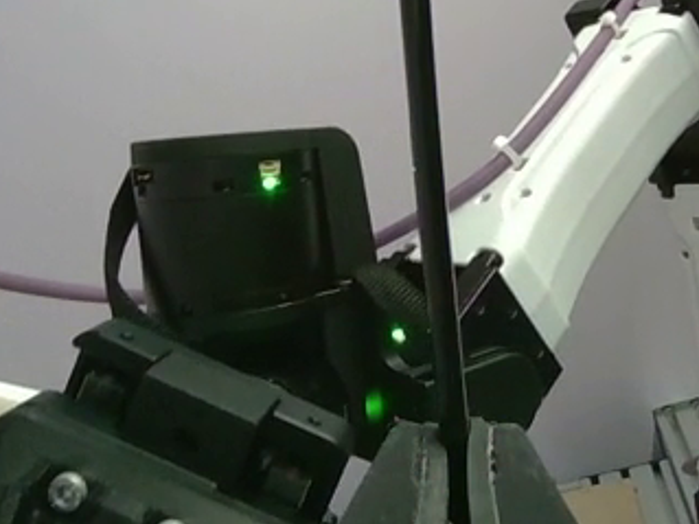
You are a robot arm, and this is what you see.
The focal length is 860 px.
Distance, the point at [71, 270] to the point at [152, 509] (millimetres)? About 740 mm.
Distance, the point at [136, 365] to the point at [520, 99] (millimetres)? About 624 mm.
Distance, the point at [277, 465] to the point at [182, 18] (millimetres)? About 658 mm.
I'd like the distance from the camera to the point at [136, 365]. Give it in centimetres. It's 19.1 cm away.
